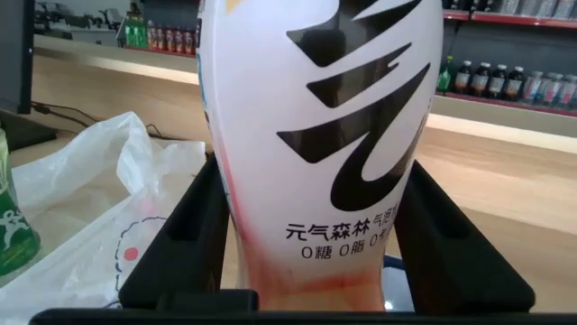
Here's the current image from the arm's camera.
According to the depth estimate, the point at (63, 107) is 0.6 m from the camera.
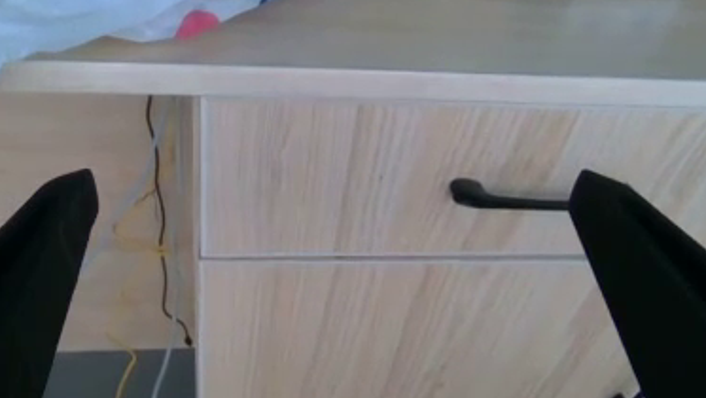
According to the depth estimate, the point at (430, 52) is 0.4 m from the camera.
